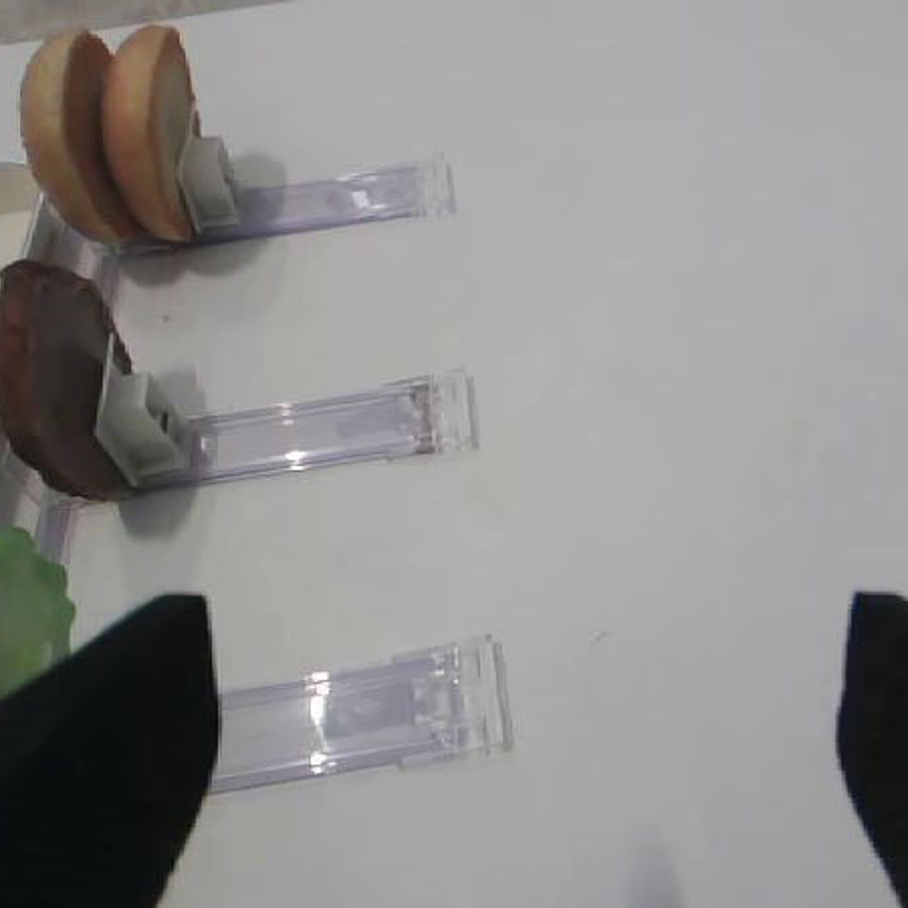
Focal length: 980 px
the lettuce rack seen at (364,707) offset from gripper (L/R): 55 millimetres left
forward gripper travel left to the lettuce rack: 177 millimetres
